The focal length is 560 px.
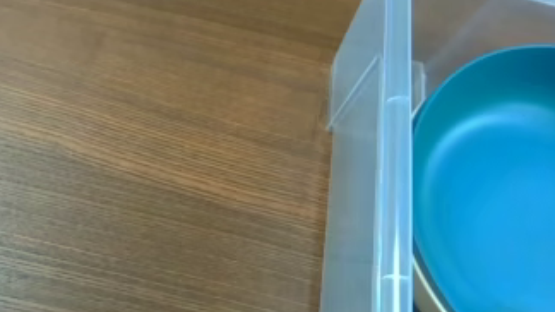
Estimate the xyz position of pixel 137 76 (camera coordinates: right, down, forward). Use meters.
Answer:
(-0.097, -0.055, 0.377)

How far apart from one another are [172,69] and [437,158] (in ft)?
0.604

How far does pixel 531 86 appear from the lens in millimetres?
375

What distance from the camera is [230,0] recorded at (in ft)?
1.411

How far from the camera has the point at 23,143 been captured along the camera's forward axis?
1.083 ft

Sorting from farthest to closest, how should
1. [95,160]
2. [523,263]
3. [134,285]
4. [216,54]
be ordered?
[216,54] > [523,263] > [95,160] > [134,285]

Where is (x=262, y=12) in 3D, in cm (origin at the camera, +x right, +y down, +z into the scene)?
(-1.2, -11.1, 43.4)

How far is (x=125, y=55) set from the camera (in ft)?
1.251

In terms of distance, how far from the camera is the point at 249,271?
0.338 m

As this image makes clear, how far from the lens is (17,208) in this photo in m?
0.311

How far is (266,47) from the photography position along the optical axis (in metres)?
0.419

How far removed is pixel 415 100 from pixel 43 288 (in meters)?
0.292

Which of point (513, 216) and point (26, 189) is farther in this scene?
point (513, 216)

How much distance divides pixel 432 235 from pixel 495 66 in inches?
4.30

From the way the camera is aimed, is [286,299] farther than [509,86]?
No

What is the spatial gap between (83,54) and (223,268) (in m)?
0.176

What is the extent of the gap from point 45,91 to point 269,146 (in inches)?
6.11

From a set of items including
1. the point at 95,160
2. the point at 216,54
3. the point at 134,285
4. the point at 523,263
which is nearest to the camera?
the point at 134,285

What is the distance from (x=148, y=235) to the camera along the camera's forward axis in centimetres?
32.9

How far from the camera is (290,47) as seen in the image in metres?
0.426

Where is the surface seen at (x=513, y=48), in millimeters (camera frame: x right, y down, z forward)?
(138, -64, 358)

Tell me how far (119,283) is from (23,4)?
21.5 cm

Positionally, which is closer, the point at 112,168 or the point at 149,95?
the point at 112,168
